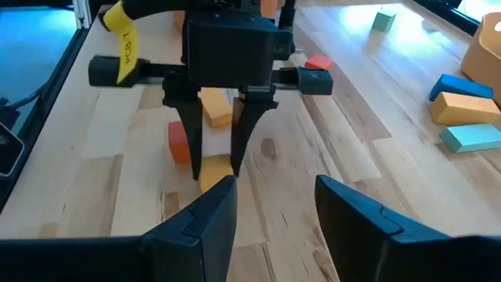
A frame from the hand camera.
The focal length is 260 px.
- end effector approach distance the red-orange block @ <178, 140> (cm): 13.6
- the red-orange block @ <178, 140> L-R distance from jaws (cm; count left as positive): 8.6
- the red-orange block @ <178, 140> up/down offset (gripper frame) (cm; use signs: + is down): 3.0
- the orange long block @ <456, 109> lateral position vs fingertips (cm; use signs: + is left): -23.2
